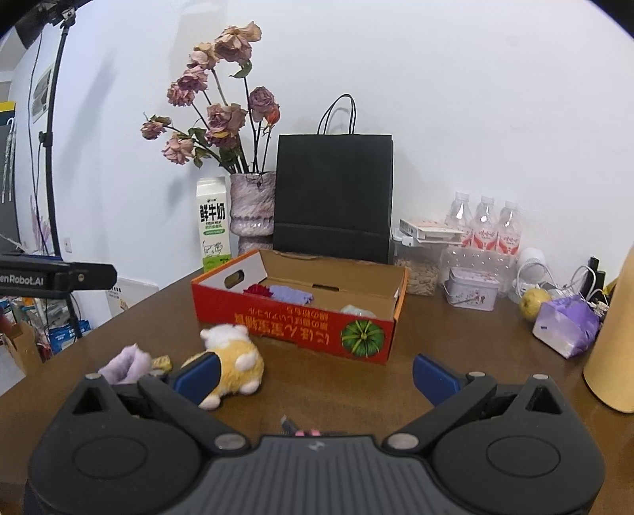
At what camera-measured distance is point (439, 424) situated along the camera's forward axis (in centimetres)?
6.1

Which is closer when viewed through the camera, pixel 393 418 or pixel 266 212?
pixel 393 418

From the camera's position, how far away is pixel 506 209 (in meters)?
0.554

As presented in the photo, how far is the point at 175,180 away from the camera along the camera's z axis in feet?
2.689

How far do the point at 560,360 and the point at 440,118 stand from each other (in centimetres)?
55.6

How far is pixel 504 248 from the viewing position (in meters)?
0.557

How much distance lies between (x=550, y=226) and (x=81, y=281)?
2.737 ft

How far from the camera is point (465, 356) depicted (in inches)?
15.54

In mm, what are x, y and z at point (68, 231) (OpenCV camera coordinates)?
(-1338, -290, 1135)

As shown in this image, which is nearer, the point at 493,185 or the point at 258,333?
the point at 258,333

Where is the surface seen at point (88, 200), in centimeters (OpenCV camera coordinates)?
(-104.3, -39.0, 99.6)

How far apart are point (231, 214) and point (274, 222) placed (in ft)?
0.358

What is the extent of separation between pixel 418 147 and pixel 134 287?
1.127 m

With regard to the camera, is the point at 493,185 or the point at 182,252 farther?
the point at 182,252

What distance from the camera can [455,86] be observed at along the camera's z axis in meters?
0.505

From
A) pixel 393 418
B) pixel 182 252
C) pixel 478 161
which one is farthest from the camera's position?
pixel 182 252

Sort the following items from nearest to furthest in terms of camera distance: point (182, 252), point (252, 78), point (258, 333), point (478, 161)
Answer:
point (258, 333) < point (478, 161) < point (252, 78) < point (182, 252)

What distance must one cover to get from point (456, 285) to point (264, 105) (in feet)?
1.689

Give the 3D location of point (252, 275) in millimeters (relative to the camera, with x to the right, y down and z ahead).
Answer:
(-139, -22, 615)

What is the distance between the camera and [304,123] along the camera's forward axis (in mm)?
647

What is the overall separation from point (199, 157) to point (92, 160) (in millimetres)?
824

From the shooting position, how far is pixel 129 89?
74.3 centimetres

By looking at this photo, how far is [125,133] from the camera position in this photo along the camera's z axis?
817mm
